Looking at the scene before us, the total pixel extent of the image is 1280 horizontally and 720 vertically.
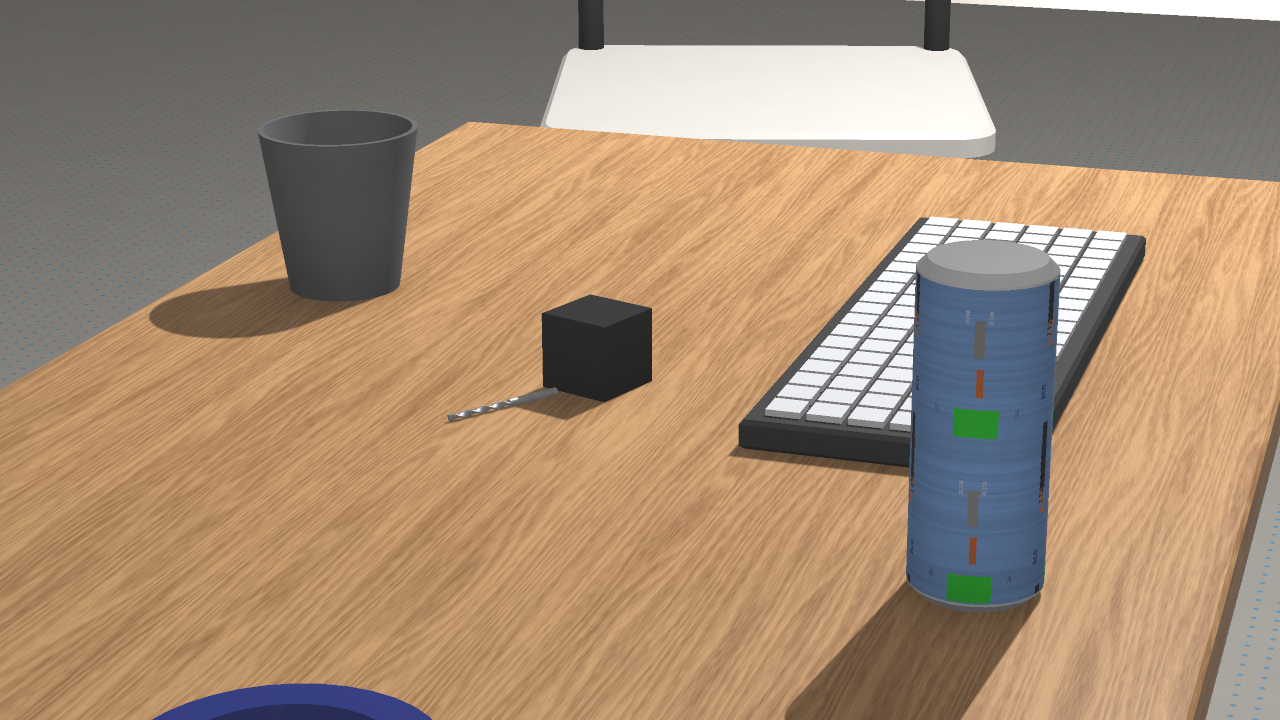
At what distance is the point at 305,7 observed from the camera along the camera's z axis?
5431mm

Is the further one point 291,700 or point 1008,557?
point 1008,557

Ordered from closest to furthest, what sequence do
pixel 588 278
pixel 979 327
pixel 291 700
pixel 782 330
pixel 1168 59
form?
pixel 291 700
pixel 979 327
pixel 782 330
pixel 588 278
pixel 1168 59

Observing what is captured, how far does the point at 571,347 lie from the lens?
45.67 inches

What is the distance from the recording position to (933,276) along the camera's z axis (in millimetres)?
898

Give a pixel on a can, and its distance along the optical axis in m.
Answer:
(981,423), 0.903 m

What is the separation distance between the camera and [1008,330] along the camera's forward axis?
892 mm

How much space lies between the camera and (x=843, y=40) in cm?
505.3

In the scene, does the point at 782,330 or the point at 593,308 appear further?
the point at 782,330

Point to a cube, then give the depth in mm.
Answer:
(597, 347), 1150 mm

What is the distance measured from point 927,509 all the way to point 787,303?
0.388 meters

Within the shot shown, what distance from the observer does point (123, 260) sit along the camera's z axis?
11.691ft

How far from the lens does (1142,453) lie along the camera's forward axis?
1090 mm

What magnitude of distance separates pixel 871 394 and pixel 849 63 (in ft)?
5.097

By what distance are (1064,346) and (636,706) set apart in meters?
0.405

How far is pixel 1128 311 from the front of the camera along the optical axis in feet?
4.220

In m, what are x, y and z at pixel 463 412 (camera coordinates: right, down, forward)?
(-0.082, 0.024, 1.137)

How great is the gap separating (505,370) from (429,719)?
418mm

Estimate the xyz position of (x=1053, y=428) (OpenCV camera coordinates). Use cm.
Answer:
(18.7, 3.1, 111.2)
